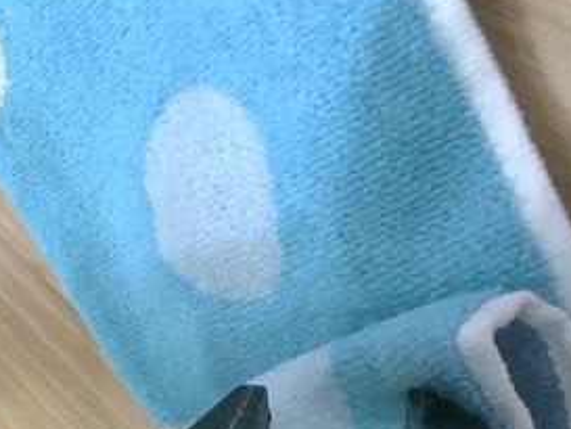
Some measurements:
Query: Find the depth of point (x=486, y=283). Roughly is fine.
Result: Approx. 5 inches
Query: How far do you reckon point (x=394, y=40) is from point (x=24, y=354)? Roughly is fine.
Result: Approx. 9 inches
Query: What distance separates point (x=360, y=281) from the camera? Roughly is fine.
Result: Approx. 6 inches
